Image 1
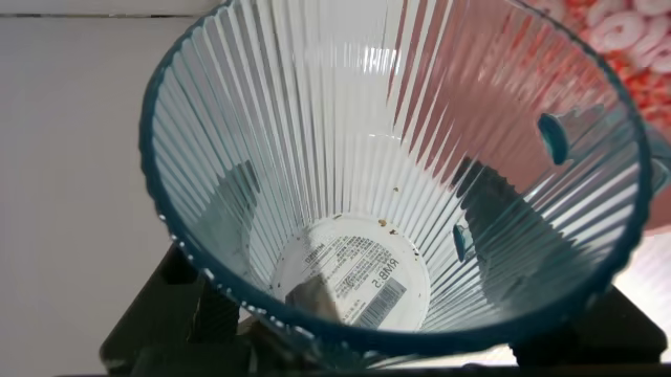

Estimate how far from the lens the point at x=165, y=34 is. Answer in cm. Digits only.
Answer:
44.4
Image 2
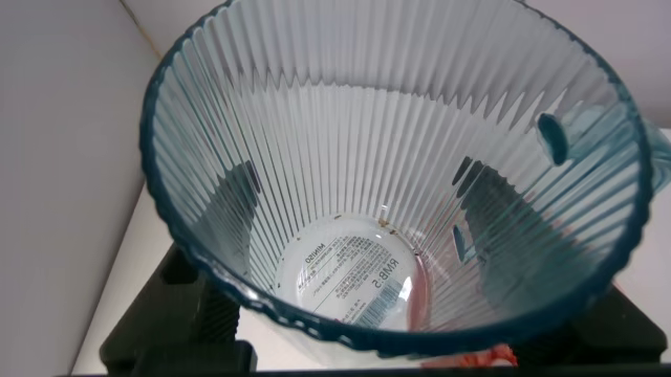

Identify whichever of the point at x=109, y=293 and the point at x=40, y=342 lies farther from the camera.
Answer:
point at x=109, y=293
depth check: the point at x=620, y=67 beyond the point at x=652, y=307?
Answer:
yes
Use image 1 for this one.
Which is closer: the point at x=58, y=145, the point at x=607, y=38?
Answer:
point at x=607, y=38
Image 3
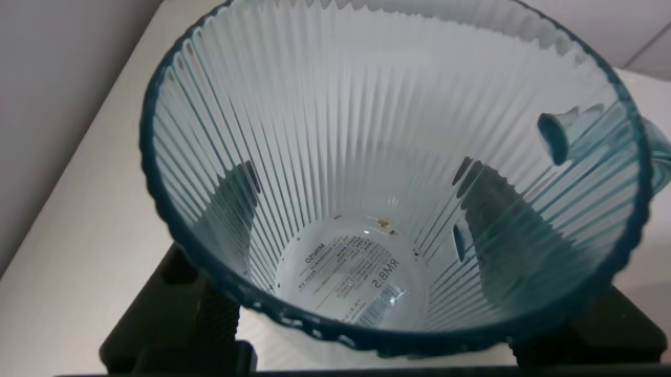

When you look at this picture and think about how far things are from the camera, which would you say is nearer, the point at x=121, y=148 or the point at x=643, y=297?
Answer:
point at x=643, y=297
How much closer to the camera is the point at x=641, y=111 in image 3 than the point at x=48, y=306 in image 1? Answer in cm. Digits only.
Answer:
7.6
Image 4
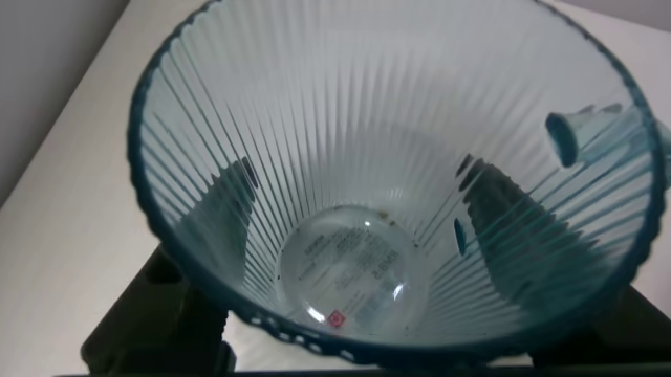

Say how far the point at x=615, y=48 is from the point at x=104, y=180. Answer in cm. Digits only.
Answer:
31.3
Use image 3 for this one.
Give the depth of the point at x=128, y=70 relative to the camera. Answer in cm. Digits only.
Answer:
24.4
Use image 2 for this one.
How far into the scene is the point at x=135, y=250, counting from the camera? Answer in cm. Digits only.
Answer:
35.1
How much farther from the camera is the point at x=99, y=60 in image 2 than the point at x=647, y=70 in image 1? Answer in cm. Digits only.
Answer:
17.0
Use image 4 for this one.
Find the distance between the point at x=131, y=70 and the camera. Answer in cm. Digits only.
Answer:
20.1
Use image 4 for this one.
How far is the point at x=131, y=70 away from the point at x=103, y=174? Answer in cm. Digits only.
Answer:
6.9
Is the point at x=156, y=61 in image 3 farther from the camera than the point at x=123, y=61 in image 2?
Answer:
no
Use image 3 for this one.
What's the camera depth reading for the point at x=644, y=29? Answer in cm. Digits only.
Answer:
24.8
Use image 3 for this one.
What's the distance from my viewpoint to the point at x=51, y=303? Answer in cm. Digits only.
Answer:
17.6
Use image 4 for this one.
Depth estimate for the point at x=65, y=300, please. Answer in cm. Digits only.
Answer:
14.9
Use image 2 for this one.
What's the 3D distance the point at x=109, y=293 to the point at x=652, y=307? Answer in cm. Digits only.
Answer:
49.4
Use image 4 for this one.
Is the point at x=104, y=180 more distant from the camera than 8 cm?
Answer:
yes
